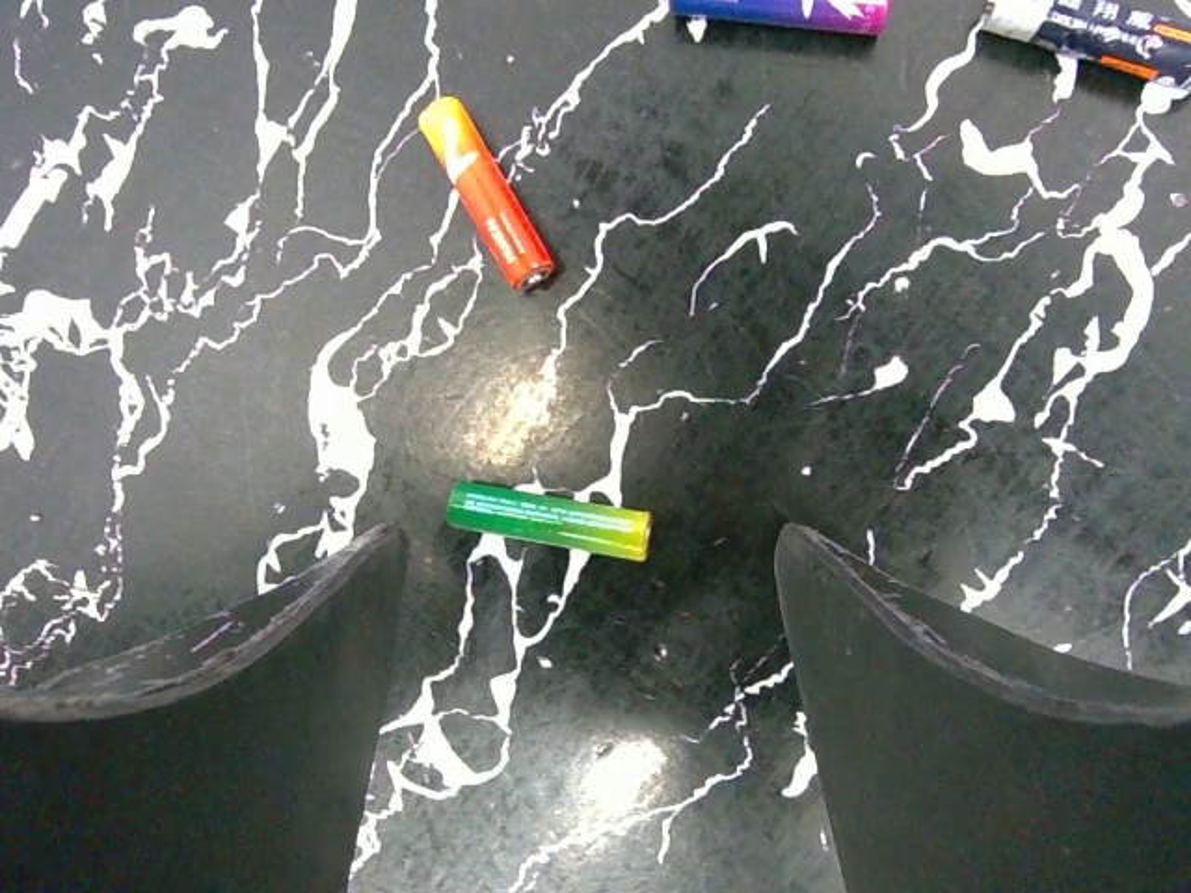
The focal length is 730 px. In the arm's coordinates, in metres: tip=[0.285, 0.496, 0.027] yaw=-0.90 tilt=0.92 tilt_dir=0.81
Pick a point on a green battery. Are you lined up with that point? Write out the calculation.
Green battery: at (615, 531)
Spot straight below the gripper: (595, 548)
Gap right in the image: about 0.005 m
Gap up in the image: about 0.004 m
Image right, in the arm's axes = (cos(yaw), sin(yaw)) = (cos(-0.90), sin(-0.90)) = (0.622, -0.783)
Image up, in the arm's axes = (-sin(yaw), cos(yaw)) = (0.783, 0.622)
Move = gap right * image right + gap up * image up = 0.005 * (0.622, -0.783) + 0.004 * (0.783, 0.622) = (0.006, -0.001) m
Goal = tip + move = (0.285, 0.496) + (0.006, -0.001) = (0.291, 0.495) m
Distance to move = sqrt(0.006^2 + (-0.001)^2) = 0.006 m
Lined up (within 0.02 m)? 0.006 < 0.02, so yes
